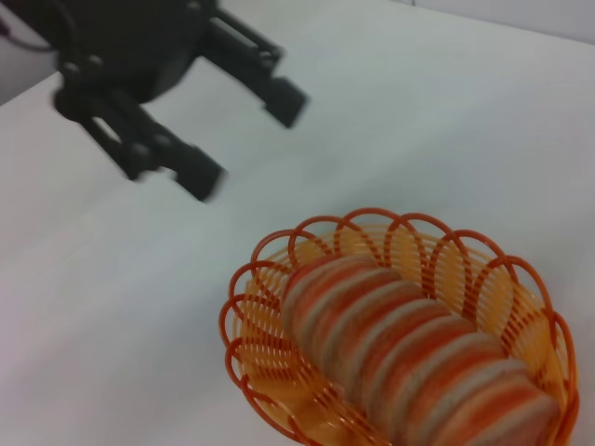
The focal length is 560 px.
From the lens, the surface at [561, 110] is about 42.9 cm away.
The range from the camera to the surface at [206, 344] is 37.9 cm.
In camera coordinates, the surface at [4, 360] has a depth of 43.4 cm.
The distance between the lens and the surface at [201, 104] is 62.9 cm.
Looking through the camera, the surface at [65, 147] is about 66.0 cm away.
The estimated depth of the surface at [157, 305] from the camera is 42.0 cm.
The camera depth at the surface at [255, 162] is 51.4 cm.
